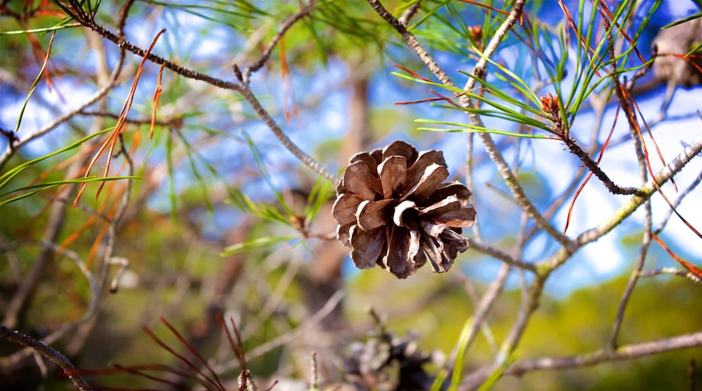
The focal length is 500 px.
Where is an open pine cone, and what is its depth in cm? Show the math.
Location: (402, 209)
Edges: (341, 177), (468, 246)
Size in the image = √((468 − 341)² + (246 − 177)²) = 145 px
Real size ≈ 5.3 cm
Distance from the camera = focal length × real size ÷ size in the image = 500 × 5.3 ÷ 145 = 18.3 cm
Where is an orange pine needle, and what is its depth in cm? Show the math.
Location: (117, 127)
Edges: (74, 207), (164, 29)
Size in the image = √((164 − 74)² + (207 − 29)²) = 199 px
Real size ≈ 7.1 cm
Distance from the camera = focal length × real size ÷ size in the image = 500 × 7.1 ÷ 199 = 17.8 cm
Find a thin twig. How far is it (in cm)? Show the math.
Location: (287, 336)
Edges: (217, 372), (343, 296)
Size in the image = √((343 − 217)² + (372 − 296)²) = 147 px
Real size ≈ 8.8 cm
Distance from the camera = focal length × real size ÷ size in the image = 500 × 8.8 ÷ 147 = 29.9 cm
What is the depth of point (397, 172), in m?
0.186
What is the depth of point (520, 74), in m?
0.268
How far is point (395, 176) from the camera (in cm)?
18.7
